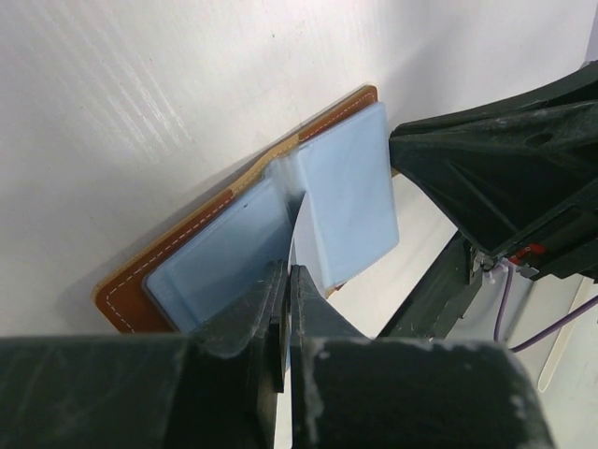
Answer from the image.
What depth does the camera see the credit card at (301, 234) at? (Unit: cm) 16.0 centimetres
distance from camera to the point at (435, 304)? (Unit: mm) 362 millimetres
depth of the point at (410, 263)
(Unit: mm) 292 millimetres
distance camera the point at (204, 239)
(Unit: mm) 128 millimetres
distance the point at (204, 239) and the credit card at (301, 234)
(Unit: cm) 4.7 centimetres
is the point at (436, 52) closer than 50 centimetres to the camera yes
